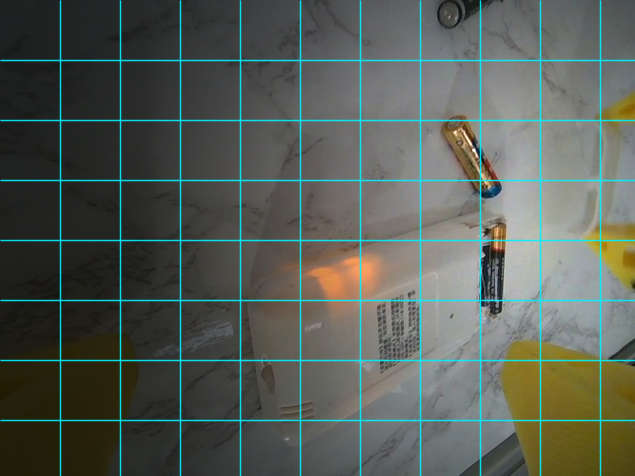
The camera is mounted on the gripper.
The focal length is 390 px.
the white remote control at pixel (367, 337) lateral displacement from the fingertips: right by 15 mm
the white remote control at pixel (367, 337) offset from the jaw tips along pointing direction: 24 mm
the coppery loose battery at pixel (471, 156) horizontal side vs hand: right
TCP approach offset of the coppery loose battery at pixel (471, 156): 88 mm
